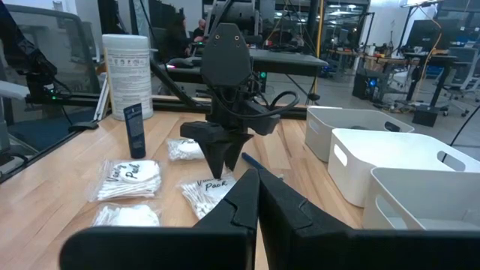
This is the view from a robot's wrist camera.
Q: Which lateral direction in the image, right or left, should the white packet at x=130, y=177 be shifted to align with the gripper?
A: right
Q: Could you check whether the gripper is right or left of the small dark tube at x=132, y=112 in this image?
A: right
